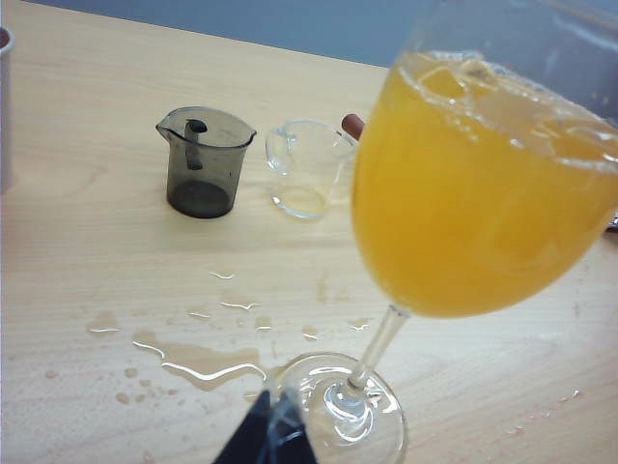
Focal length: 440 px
Say whether the arm needs to shift left or right to align with the goblet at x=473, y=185. -> right
What forward distance along the approach axis separates the fingertips from the goblet? Answer in centimeters. Just the number. -> 3.3
